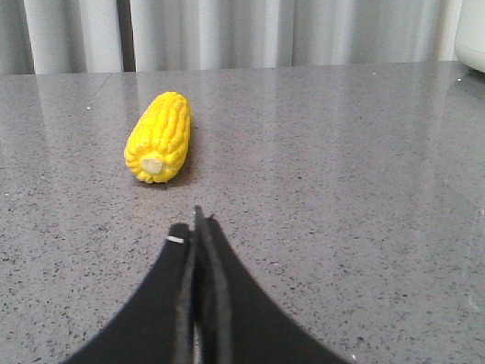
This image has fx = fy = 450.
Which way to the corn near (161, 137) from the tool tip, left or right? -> From the hand's current position, the corn near (161, 137) is to the left.
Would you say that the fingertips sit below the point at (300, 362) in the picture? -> No.
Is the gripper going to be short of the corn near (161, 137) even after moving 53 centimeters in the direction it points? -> no
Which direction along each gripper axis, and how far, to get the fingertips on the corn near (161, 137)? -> Measured from the fingertips in the gripper frame, the corn near (161, 137) lies 2.7 centimeters to the left, 6.2 centimeters down and 24.6 centimeters forward.
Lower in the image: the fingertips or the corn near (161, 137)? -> The fingertips are lower in the image.
